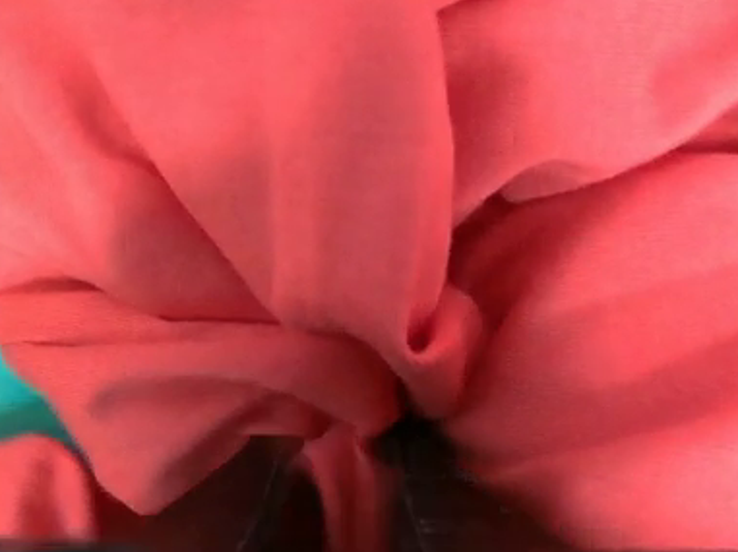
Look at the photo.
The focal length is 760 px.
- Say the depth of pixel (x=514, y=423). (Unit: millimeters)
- Approx. 108 mm
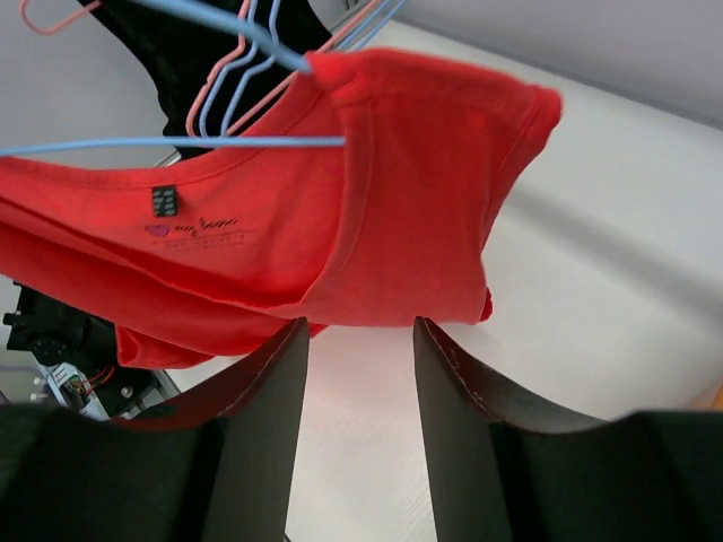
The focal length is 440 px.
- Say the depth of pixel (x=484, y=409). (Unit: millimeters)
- Approx. 75 mm
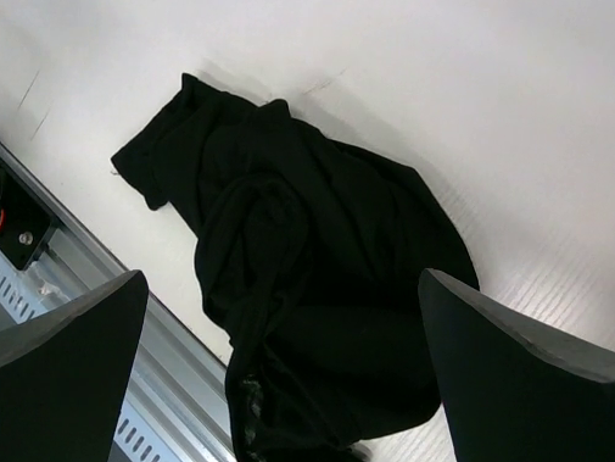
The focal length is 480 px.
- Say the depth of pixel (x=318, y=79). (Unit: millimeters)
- Approx. 395 mm
